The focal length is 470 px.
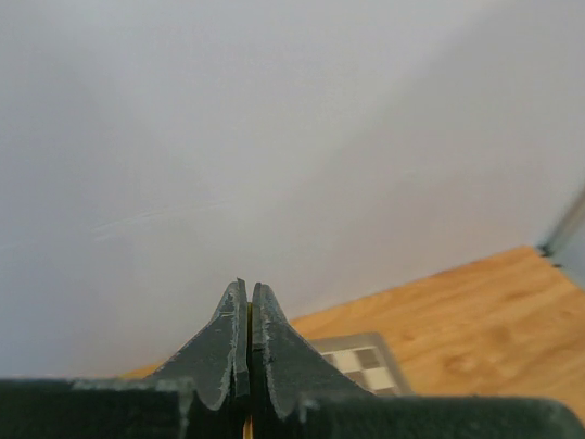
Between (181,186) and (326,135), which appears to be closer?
(181,186)

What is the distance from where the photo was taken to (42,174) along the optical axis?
0.34 m

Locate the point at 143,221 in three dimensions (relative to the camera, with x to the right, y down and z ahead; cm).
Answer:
(-13.7, 0.1, 42.0)

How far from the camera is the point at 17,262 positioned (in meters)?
0.38

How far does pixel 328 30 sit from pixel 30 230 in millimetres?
295

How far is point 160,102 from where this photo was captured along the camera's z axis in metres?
0.36

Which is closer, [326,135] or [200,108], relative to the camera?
[200,108]

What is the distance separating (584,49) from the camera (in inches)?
24.22

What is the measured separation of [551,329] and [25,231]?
0.77m

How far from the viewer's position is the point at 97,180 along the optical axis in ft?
1.21

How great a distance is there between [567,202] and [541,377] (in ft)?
1.24

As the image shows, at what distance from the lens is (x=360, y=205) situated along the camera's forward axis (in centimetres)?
58.1

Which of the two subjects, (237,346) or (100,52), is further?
(100,52)

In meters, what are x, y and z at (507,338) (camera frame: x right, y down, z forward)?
(0.327, 0.183, 0.737)

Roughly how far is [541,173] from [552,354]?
28.2 centimetres

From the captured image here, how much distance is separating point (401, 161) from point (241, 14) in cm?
28.5

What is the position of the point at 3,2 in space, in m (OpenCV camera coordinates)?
(-0.169, -0.127, 0.264)

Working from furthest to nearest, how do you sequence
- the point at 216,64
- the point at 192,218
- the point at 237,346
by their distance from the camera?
1. the point at 192,218
2. the point at 216,64
3. the point at 237,346

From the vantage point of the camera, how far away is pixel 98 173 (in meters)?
0.37

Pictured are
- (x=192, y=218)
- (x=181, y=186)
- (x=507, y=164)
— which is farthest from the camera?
(x=507, y=164)

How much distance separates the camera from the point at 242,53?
1.211 feet

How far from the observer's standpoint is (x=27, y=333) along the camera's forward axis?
16.89 inches

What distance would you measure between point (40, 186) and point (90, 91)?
8.5 cm
